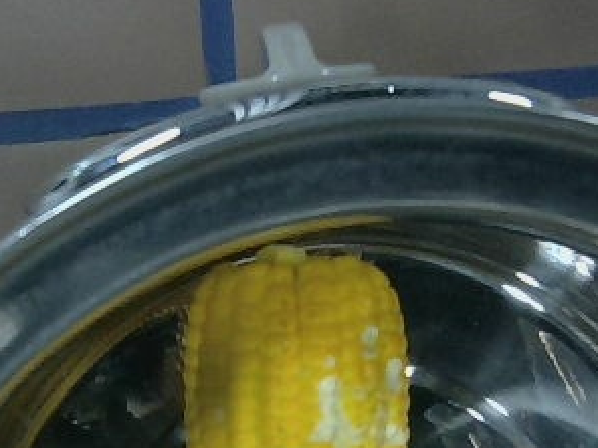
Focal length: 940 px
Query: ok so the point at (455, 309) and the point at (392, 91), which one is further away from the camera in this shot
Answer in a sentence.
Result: The point at (455, 309) lies farther out.
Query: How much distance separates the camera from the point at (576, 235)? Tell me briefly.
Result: Somewhere near 177mm.
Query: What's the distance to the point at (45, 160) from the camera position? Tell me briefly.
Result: Depth: 283mm.
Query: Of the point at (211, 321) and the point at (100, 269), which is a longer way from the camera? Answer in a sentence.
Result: I think the point at (211, 321).
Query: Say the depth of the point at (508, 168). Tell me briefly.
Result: Somewhere near 171mm.
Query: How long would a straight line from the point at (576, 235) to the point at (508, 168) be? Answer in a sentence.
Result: It comes to 19mm.
